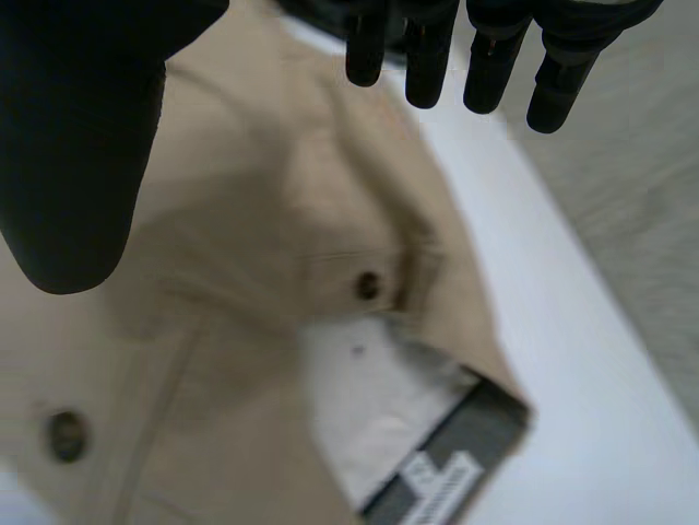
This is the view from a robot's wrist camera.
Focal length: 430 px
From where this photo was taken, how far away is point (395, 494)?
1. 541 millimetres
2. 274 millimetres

2

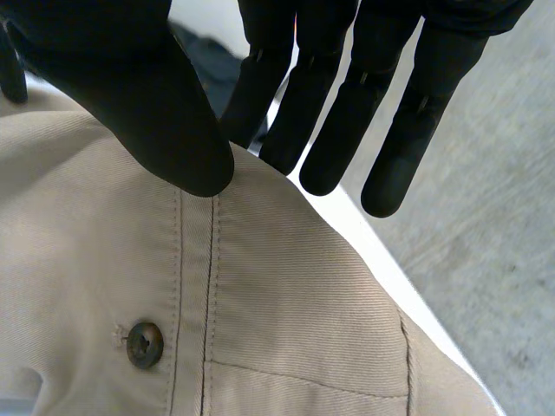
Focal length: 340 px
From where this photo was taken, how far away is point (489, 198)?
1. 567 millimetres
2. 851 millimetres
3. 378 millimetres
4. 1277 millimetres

1

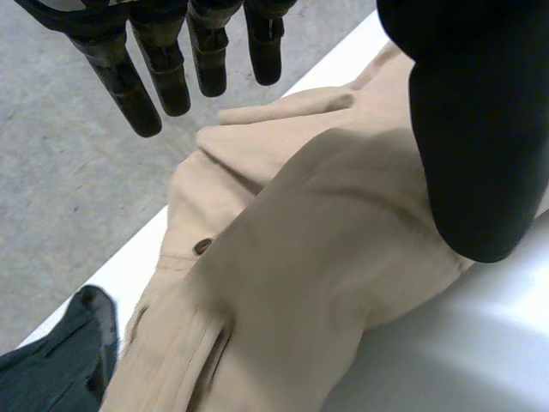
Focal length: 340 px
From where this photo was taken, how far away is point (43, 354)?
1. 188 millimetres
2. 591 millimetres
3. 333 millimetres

3

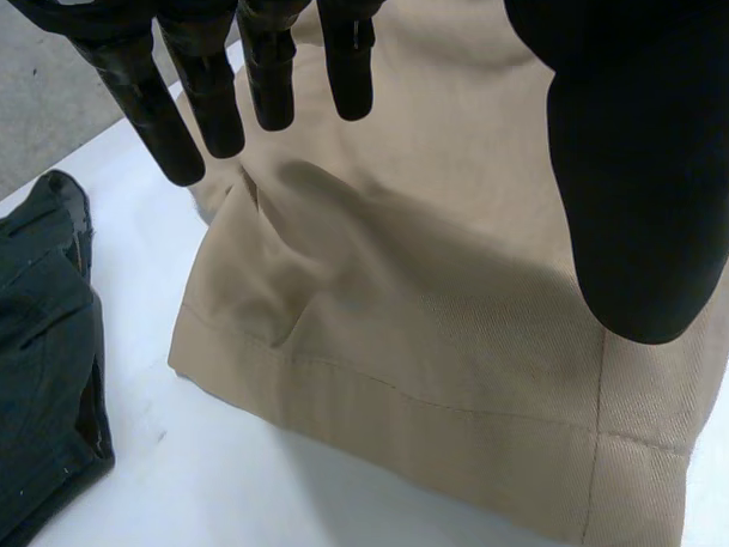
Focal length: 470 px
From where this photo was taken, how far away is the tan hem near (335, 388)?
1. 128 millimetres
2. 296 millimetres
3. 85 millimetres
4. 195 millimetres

4

